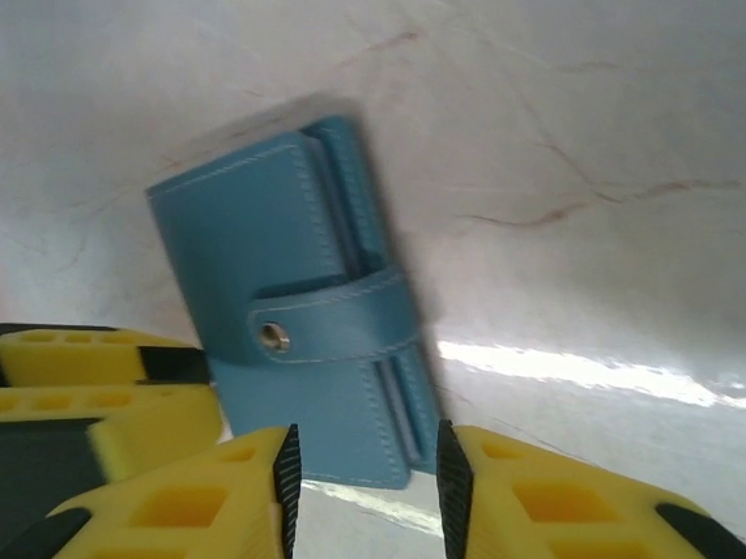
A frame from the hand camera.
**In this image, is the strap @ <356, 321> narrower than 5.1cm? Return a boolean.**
True

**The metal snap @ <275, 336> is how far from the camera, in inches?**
5.9in.

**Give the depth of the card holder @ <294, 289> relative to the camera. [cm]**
14.3cm.

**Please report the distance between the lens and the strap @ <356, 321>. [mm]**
134mm.

